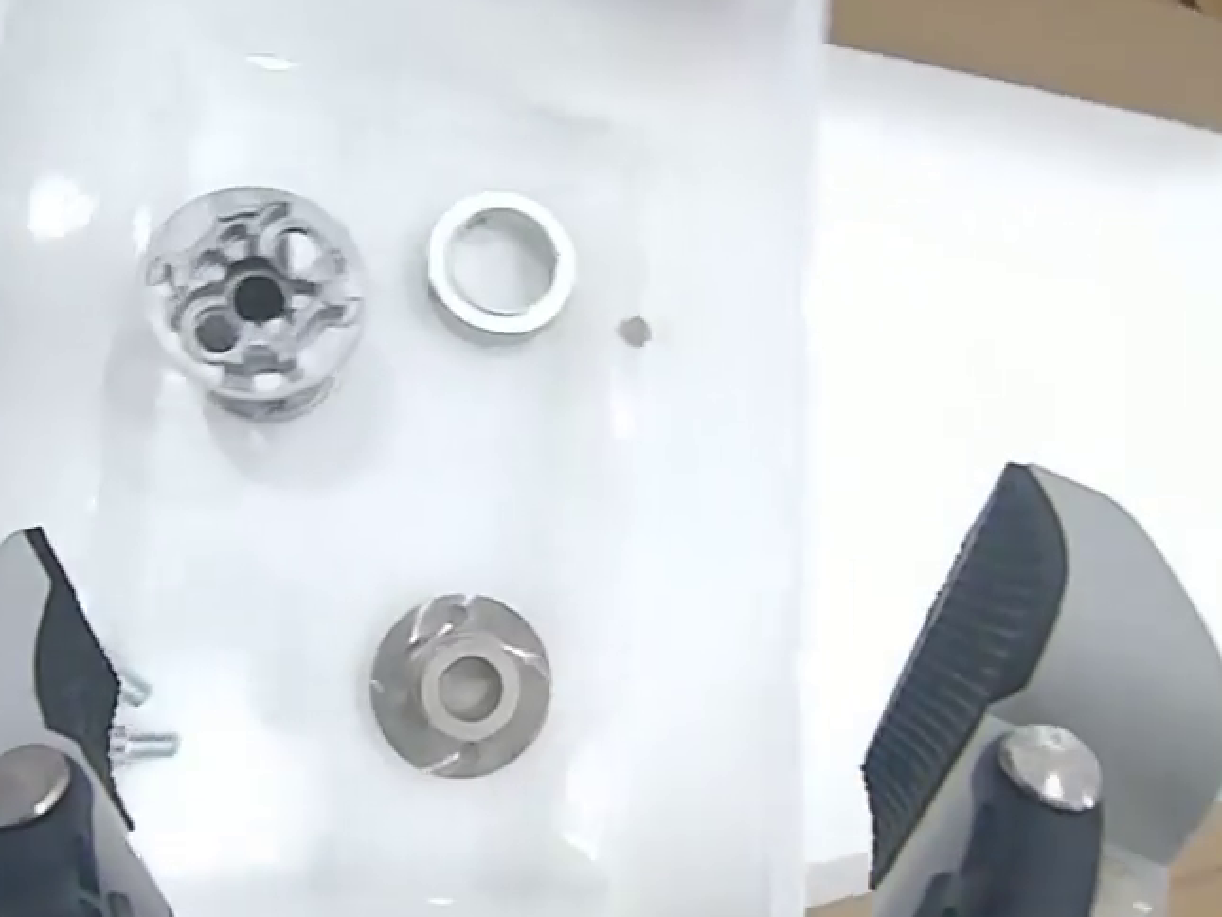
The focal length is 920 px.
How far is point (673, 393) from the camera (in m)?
0.314
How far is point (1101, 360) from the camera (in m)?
0.362
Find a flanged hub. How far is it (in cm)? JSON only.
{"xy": [465, 692], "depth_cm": 27.9}
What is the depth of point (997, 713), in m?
0.081
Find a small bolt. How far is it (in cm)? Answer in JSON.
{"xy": [143, 743], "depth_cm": 25.5}
